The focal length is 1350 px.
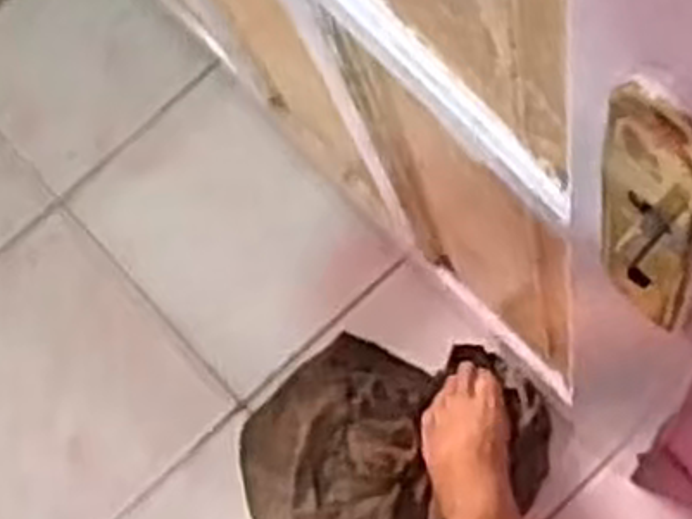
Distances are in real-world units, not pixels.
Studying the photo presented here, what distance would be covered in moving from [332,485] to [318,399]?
94mm

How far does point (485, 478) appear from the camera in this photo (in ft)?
4.227

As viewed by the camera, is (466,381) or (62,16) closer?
(466,381)

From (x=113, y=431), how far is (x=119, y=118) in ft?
1.136

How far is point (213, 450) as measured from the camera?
4.732 feet

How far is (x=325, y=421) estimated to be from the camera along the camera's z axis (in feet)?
4.585

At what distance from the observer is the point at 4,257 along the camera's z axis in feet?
5.033

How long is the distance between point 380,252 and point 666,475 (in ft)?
1.264

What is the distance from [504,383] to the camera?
4.530 ft

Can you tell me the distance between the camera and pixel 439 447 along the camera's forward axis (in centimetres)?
134.5

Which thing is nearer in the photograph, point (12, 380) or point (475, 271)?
point (475, 271)

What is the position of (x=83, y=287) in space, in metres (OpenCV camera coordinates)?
(-0.279, 0.031, 1.511)

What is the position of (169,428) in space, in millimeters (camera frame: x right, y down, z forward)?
(-183, 179, 1459)

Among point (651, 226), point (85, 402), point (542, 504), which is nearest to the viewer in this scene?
point (651, 226)

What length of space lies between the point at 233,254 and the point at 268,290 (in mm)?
57

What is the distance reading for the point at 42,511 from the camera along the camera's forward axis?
4.830 ft

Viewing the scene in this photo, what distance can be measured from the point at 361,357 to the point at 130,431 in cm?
25.9

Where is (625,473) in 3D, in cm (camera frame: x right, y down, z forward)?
(28.3, 21.8, 134.2)

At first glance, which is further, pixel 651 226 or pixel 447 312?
pixel 447 312

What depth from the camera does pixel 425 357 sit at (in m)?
1.416

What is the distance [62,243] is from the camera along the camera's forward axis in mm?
1526

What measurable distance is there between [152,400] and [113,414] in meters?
0.046

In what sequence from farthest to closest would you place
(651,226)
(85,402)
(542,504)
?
(85,402) → (542,504) → (651,226)
